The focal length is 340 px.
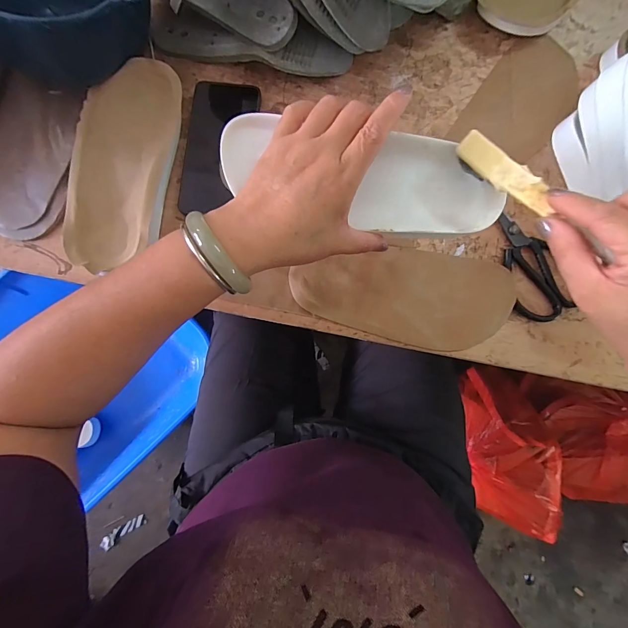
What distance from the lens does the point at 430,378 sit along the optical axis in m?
0.501

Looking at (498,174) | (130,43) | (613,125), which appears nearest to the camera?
(498,174)

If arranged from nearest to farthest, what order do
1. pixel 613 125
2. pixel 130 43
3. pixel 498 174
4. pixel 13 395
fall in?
pixel 13 395 < pixel 498 174 < pixel 613 125 < pixel 130 43

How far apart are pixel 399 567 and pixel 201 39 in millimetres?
562

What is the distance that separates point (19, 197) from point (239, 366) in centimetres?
33.0

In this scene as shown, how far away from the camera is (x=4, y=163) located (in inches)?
15.48

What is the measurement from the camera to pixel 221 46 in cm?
41.2

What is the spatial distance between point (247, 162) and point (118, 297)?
14.7 cm

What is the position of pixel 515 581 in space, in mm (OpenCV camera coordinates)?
(584, 774, 999)

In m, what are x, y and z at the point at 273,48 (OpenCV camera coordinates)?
(-0.045, -0.294, 0.382)

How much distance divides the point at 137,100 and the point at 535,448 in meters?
0.972

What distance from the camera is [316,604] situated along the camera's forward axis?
199mm

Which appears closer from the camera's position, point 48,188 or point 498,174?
point 498,174

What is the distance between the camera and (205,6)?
0.388 m

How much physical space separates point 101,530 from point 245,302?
3.340 ft

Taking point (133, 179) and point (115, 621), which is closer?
point (115, 621)

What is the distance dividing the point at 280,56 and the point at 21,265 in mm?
374

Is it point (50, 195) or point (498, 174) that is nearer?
point (498, 174)

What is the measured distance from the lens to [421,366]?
0.500 meters

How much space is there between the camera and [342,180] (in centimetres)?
23.6

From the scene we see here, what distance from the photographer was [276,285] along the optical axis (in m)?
0.386

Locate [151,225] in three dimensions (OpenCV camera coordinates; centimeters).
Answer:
(-17.3, -9.4, 36.5)

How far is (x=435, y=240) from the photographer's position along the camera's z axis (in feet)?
1.314
